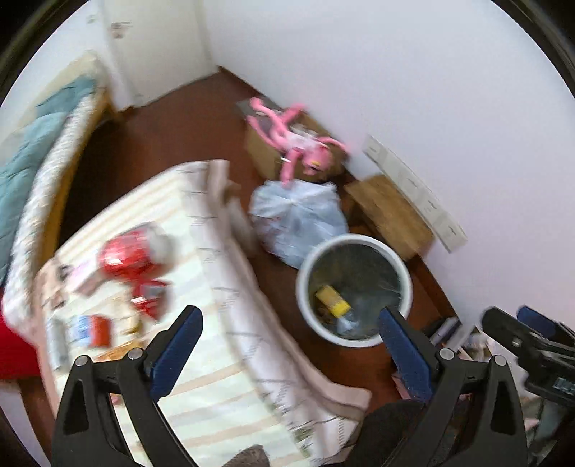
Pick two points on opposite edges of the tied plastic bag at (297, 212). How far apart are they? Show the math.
True size ~ 29.7 cm
Opposite edges: (260, 240), (335, 186)
Apparent size = sqrt((335 - 260)**2 + (240 - 186)**2) = 92 px
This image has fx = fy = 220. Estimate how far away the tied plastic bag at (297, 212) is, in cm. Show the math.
Distance = focal length * true size / apparent size = 220 * 29.7 / 92 = 71.0 cm
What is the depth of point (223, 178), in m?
0.478
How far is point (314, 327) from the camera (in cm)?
40.6
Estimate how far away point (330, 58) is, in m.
0.542
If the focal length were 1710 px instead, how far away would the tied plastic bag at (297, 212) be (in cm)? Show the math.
Distance = focal length * true size / apparent size = 1710 * 29.7 / 92 = 552.0 cm
